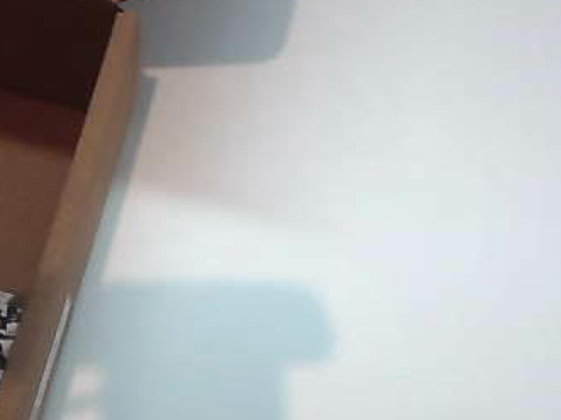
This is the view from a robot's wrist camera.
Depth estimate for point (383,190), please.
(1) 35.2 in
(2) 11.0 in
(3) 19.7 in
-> 2
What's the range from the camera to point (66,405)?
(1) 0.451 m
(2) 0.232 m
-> 2
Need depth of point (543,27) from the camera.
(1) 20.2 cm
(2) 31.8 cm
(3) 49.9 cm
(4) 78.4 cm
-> 2
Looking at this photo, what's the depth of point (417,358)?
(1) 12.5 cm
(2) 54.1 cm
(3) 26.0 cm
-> 3
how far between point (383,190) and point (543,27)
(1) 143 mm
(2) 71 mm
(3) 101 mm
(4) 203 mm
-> 3
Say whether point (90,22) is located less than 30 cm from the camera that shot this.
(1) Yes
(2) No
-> 1
